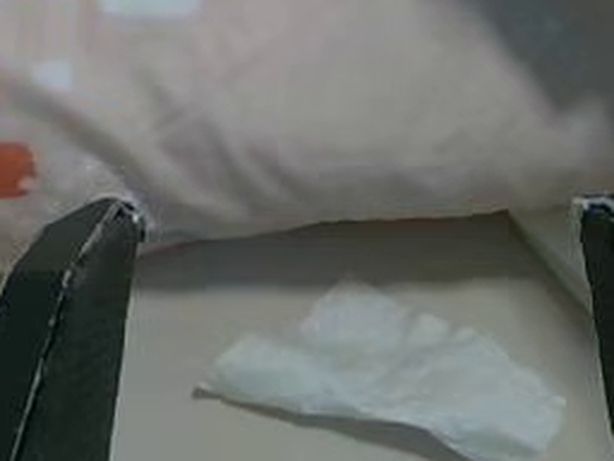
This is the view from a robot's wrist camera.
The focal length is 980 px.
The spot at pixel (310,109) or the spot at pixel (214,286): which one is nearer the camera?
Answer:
the spot at pixel (310,109)
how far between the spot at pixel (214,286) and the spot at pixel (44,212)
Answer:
8.4 centimeters
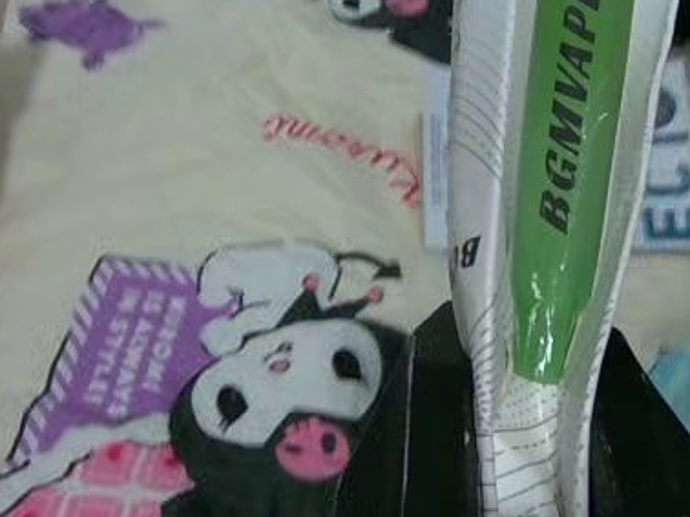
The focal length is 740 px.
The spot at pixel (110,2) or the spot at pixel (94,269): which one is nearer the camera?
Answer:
the spot at pixel (94,269)
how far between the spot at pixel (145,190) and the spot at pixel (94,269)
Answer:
7.9 centimeters
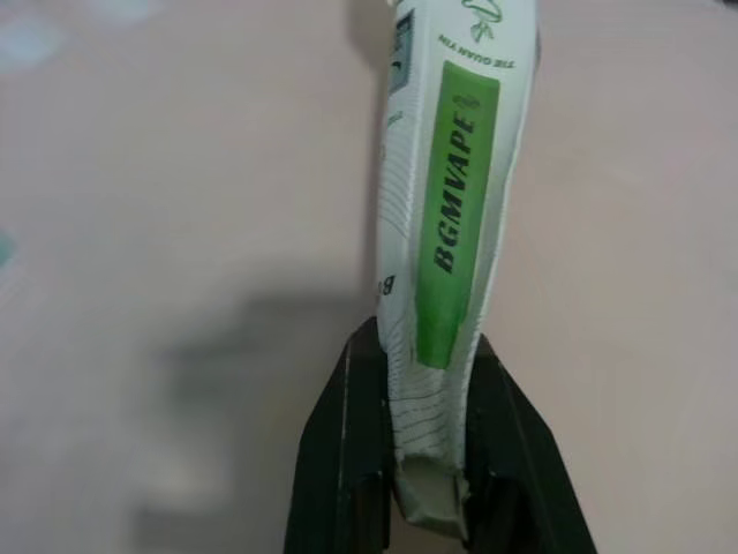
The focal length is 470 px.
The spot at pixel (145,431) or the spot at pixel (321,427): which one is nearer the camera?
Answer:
the spot at pixel (321,427)
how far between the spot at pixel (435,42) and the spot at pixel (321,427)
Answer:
8.9 centimeters
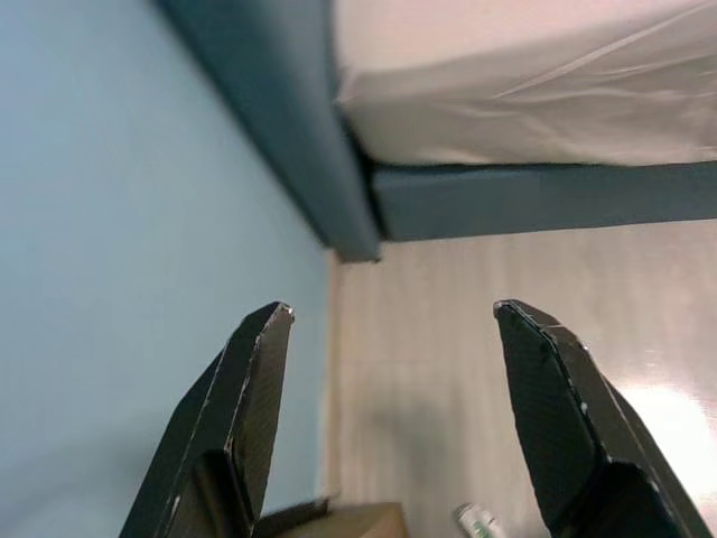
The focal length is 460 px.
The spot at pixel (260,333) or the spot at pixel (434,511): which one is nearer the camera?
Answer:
the spot at pixel (260,333)
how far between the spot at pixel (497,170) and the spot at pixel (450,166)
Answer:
6.5 centimeters
